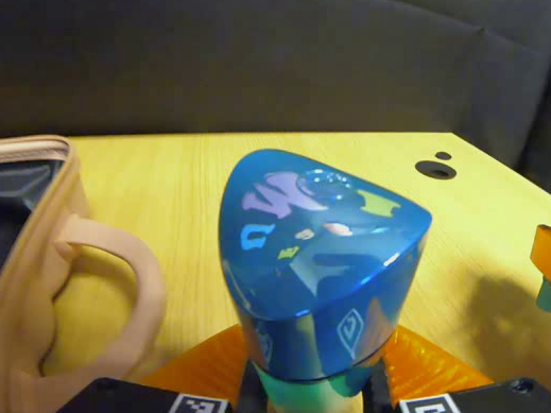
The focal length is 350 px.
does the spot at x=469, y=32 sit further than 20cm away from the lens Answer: yes
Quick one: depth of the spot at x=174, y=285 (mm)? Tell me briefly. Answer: Looking through the camera, the spot at x=174, y=285 is about 229mm away.
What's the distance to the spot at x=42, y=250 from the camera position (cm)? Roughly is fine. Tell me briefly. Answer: From where the picture was taken, the spot at x=42, y=250 is about 17cm away.
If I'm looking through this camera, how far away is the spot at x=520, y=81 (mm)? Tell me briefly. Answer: In this image, the depth of the spot at x=520, y=81 is roughly 474mm.
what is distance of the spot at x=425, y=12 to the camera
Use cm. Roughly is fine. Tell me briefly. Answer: Along the camera's viewing axis, the spot at x=425, y=12 is 36cm out.
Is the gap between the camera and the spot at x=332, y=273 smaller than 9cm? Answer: yes
